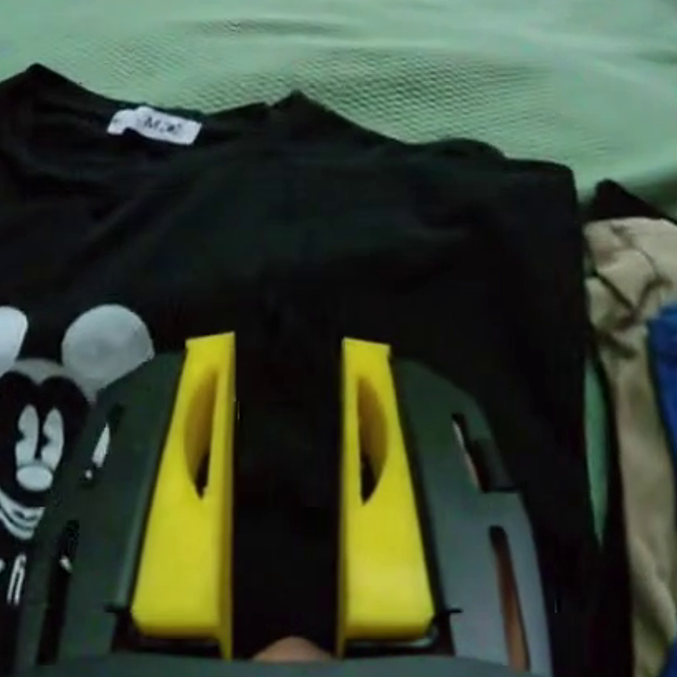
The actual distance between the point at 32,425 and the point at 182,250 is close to 5 in.
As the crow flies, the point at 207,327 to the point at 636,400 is 8 in.
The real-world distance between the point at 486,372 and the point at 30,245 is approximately 10 in.
